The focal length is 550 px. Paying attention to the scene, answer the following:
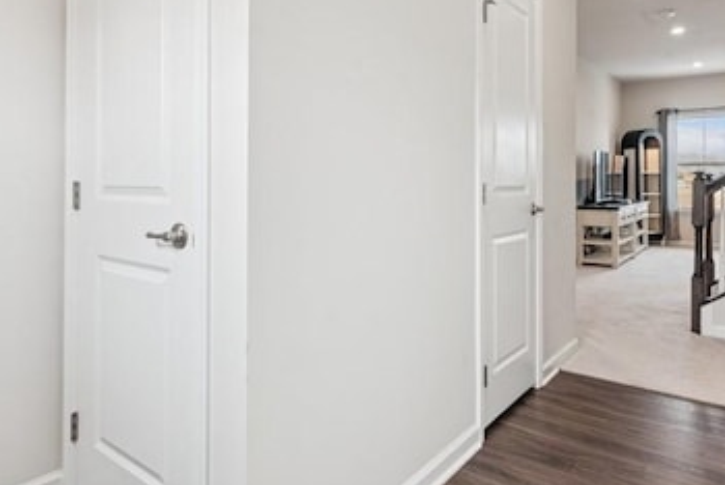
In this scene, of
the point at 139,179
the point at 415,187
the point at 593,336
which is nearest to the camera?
the point at 139,179

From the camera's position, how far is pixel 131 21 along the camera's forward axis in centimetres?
142

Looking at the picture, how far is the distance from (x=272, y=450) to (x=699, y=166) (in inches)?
404

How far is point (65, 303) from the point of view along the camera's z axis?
1.68 meters

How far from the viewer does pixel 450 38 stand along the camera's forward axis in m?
2.06

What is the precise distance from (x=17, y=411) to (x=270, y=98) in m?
1.30

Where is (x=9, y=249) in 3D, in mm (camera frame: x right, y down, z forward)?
(-1103, 29, 1542)

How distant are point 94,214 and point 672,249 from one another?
9.48m

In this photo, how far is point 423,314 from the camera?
1.98 m

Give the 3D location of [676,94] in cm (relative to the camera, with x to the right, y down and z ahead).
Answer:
(489, -247, 995)

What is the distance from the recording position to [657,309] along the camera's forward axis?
5.05 metres

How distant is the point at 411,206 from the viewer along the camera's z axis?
6.11 ft

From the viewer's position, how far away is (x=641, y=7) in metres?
5.81

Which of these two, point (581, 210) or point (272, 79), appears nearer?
point (272, 79)

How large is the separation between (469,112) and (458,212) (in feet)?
1.28

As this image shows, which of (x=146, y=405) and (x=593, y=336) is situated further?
(x=593, y=336)

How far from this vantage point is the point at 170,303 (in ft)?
4.54

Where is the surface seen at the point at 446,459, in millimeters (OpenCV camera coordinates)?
(265, 756, 2164)

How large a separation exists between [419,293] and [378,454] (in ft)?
1.70

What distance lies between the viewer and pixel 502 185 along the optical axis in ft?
8.40

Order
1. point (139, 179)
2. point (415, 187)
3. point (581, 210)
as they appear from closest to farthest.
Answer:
1. point (139, 179)
2. point (415, 187)
3. point (581, 210)

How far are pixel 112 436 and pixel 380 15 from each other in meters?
1.49

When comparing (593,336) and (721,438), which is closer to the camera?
(721,438)
